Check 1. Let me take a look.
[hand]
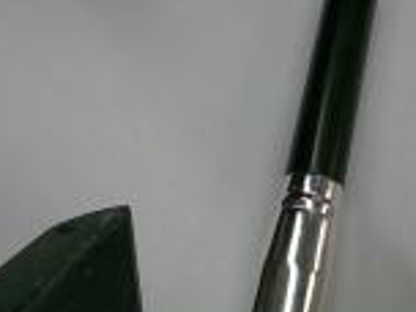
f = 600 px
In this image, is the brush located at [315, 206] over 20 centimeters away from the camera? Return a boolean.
false

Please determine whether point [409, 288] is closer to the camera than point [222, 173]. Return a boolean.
true

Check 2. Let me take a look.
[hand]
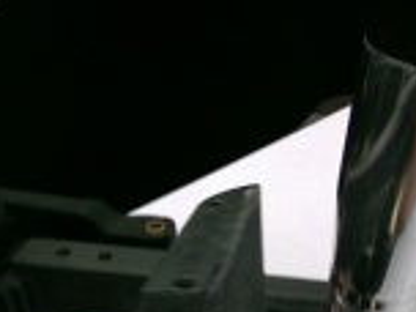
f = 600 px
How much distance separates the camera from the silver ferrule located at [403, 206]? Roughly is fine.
Measured from the camera, the silver ferrule located at [403, 206] is 8 centimeters away.

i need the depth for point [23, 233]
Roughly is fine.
The distance from the camera to point [23, 233] is 16 centimeters.

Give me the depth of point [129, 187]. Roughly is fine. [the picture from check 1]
The range from the camera to point [129, 187] is 18 centimeters.

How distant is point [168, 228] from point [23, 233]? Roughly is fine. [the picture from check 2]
The distance from point [23, 233] to point [168, 228] is 4 centimeters.

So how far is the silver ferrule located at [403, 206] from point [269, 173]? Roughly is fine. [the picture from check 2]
The distance separating the silver ferrule located at [403, 206] and point [269, 173] is roughly 40 centimeters.

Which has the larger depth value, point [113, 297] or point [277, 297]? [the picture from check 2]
Of point [113, 297] and point [277, 297], the more distant from the viewpoint is point [113, 297].

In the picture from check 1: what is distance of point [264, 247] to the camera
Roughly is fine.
The scene depth at point [264, 247] is 16 centimeters.

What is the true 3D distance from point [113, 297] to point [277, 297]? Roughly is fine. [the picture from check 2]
The segment joining point [113, 297] and point [277, 297] has a length of 4 centimeters.

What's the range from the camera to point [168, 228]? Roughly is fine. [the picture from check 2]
From the lens, point [168, 228] is about 16 centimeters away.

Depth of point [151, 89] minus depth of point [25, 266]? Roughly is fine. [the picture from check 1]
Depth-wise, point [151, 89] exceeds point [25, 266] by 11 centimeters.

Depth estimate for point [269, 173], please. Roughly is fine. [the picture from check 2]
The distance between the lens and point [269, 173] is 48 centimeters.

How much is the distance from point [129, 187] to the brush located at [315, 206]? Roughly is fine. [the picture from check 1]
Between point [129, 187] and the brush located at [315, 206], the distance is 6 centimeters.

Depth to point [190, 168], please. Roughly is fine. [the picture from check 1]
In camera coordinates, point [190, 168] has a depth of 18 centimeters.

